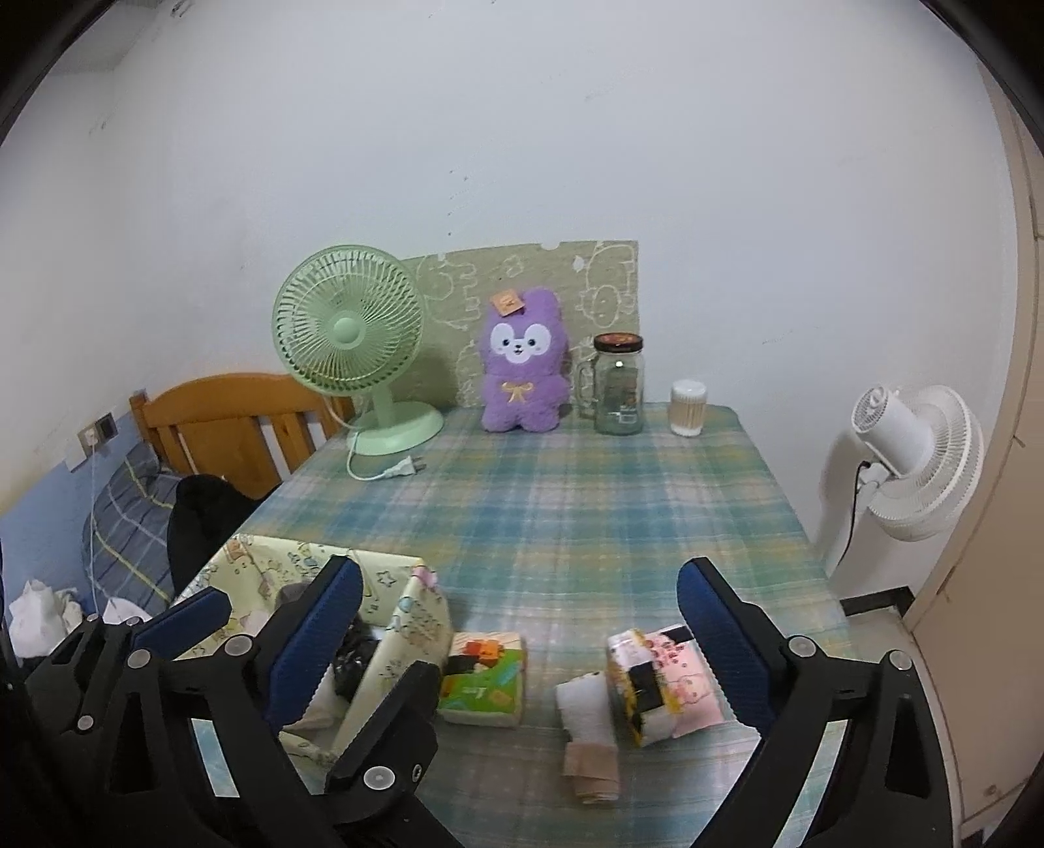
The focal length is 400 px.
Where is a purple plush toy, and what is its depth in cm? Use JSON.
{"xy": [523, 348], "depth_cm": 57.7}
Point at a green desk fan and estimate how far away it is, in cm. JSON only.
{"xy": [346, 313], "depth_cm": 45.8}
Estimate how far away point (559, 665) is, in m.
0.274
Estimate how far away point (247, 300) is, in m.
0.680
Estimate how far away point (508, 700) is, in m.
0.226
